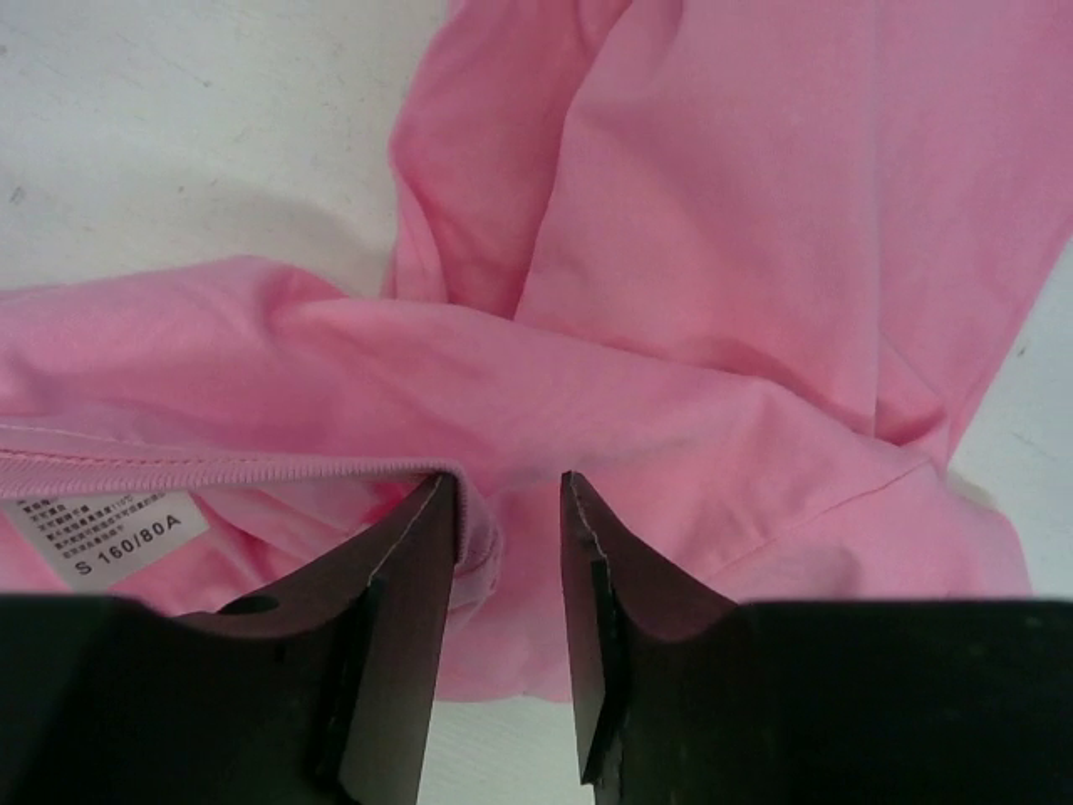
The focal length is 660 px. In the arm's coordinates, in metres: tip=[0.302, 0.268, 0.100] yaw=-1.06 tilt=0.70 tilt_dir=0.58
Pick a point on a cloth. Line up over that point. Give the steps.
Cloth: at (728, 247)
Spot straight below the gripper: (522, 449)
Gap right in the picture ≈ 0.055 m
Gap up in the picture ≈ 0.056 m
Picture right, in the arm's axes = (cos(yaw), sin(yaw)) = (cos(-1.06), sin(-1.06)) = (0.489, -0.872)
Picture up, in the arm's axes = (-sin(yaw), cos(yaw)) = (0.872, 0.489)
Move = gap right × picture right + gap up × picture up = 0.055 × (0.489, -0.872) + 0.056 × (0.872, 0.489) = (0.076, -0.021) m
Target = tip + move = (0.302, 0.268) + (0.076, -0.021) = (0.378, 0.247) m
Distance to move = √(0.076² + (-0.021)²) = 0.079 m
Lined up before moving (within 0.02 m)? 0.079 ≥ 0.02, so no
